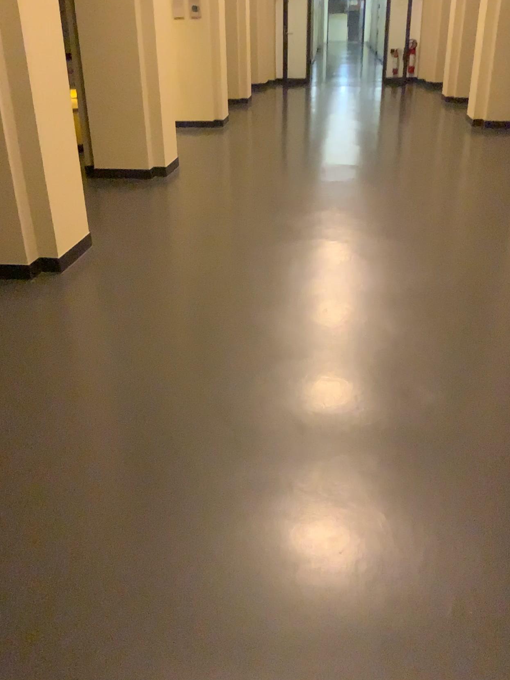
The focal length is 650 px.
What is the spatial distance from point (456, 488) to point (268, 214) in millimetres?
3160

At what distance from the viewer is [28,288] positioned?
3.76 meters

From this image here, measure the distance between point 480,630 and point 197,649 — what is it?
70cm

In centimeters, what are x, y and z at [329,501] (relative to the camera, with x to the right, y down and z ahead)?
(24, 51, 207)

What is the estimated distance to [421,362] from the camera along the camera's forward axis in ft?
9.45

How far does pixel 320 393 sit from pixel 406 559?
92cm

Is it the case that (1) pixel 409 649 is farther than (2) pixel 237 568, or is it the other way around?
(2) pixel 237 568

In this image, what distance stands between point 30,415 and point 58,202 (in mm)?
1898

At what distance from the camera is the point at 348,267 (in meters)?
3.95

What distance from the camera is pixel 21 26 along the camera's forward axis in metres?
3.42

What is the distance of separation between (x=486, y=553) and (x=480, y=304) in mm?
1856

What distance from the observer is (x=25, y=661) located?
158 cm

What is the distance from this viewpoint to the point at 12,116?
357cm

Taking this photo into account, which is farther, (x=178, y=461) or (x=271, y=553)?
(x=178, y=461)

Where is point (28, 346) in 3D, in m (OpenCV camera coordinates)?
(-1.07, 0.03, 3.07)

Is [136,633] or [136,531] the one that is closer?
[136,633]

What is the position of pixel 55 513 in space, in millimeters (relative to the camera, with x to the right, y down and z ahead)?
(-616, 536, 2029)

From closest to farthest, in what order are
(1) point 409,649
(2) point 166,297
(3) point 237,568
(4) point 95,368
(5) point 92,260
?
1. (1) point 409,649
2. (3) point 237,568
3. (4) point 95,368
4. (2) point 166,297
5. (5) point 92,260

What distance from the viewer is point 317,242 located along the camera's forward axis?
435cm

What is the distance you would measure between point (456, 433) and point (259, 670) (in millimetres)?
1202

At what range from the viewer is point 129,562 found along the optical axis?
1.85 meters

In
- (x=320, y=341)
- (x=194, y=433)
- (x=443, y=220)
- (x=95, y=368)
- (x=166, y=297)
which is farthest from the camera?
(x=443, y=220)

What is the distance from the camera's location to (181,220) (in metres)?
4.80
